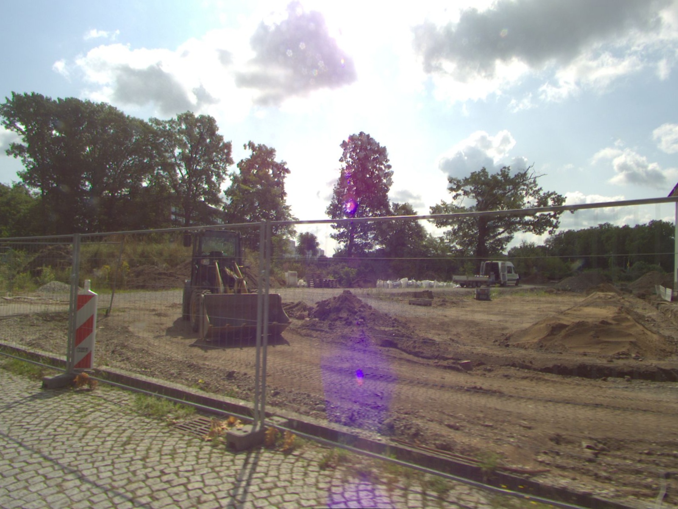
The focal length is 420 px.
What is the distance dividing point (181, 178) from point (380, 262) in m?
36.1

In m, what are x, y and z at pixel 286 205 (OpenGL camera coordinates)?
(-8.20, 7.40, -65.30)

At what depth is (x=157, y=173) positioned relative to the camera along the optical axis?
2953 inches

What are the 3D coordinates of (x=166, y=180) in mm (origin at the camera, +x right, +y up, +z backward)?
(-29042, 12017, -71285)

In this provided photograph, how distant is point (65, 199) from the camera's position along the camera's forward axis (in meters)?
72.6

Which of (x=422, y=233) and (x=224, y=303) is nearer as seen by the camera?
(x=224, y=303)

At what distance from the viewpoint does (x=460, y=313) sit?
2047 centimetres

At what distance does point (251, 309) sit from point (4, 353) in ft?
14.7

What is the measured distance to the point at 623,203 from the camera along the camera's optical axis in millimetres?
2512

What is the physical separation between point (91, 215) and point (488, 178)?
6811 centimetres

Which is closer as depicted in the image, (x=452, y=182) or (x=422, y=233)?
(x=422, y=233)

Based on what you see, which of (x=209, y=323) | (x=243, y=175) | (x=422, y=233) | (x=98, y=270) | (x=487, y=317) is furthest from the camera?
(x=243, y=175)

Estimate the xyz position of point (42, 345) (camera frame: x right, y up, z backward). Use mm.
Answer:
(-5454, -1610, -7789)

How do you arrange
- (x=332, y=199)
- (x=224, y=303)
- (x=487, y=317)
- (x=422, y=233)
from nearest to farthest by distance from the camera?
1. (x=224, y=303)
2. (x=487, y=317)
3. (x=422, y=233)
4. (x=332, y=199)

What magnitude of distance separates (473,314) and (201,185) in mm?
62907

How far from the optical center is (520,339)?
11695mm

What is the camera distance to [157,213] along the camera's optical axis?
254 ft

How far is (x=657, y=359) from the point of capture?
385 inches

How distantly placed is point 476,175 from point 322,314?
195 feet

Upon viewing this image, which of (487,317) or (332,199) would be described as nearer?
(487,317)

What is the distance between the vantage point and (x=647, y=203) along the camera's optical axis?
2.45 metres

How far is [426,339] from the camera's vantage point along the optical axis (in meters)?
10.5

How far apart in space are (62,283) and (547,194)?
59.4 m
